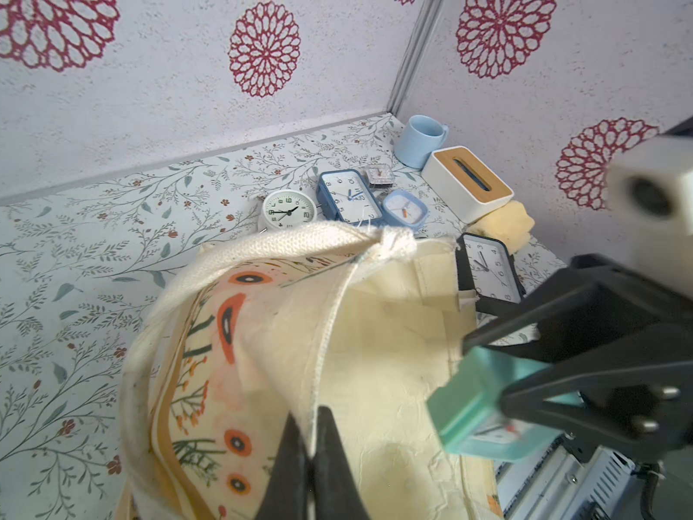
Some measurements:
range the mint-green alarm clock located at (471, 405) to the spot at pixel (612, 71) (inches)	28.2
camera depth of the mint-green alarm clock located at (471, 405) (inches)	6.5
depth to the spot at pixel (277, 238) (inches)	5.5
nearer the camera, the spot at pixel (79, 466) or the spot at pixel (612, 71)	spot at pixel (79, 466)
nearest pick (the spot at pixel (604, 160), the spot at pixel (47, 234))	spot at pixel (47, 234)
